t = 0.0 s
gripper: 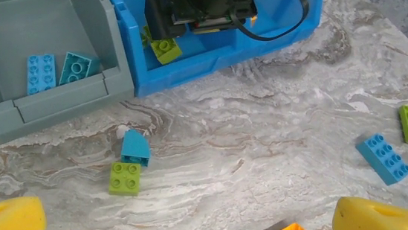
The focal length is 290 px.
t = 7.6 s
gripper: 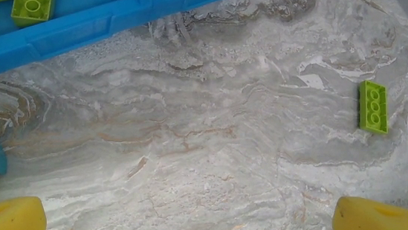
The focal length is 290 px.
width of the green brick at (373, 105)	4 centimeters
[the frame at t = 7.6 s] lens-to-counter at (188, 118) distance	30 centimeters
